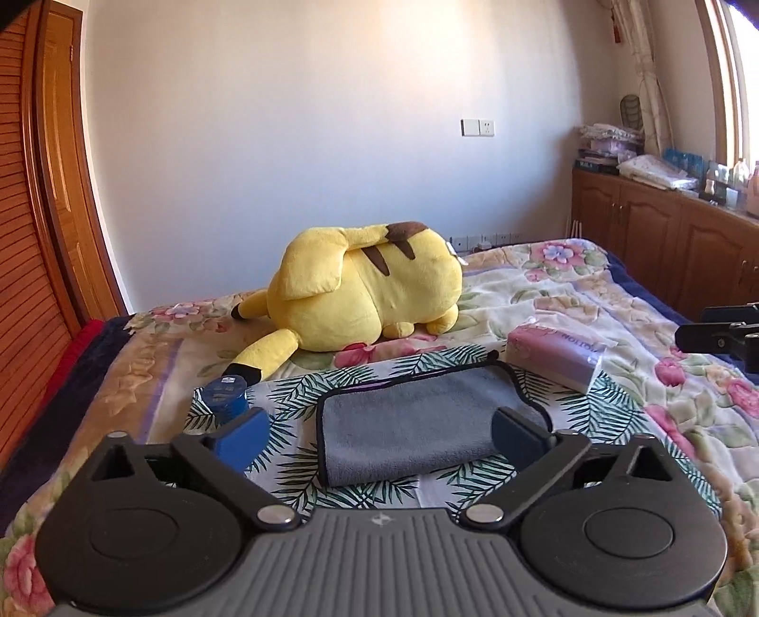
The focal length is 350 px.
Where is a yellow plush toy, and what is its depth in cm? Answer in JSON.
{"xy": [341, 288], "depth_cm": 59.2}
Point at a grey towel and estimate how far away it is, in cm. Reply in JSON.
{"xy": [415, 427], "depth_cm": 42.1}
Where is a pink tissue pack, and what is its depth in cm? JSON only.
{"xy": [565, 359], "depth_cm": 45.2}
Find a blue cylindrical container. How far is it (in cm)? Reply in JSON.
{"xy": [222, 395], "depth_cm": 41.7}
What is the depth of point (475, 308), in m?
0.730
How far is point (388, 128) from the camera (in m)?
1.340
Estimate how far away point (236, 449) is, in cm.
10.8
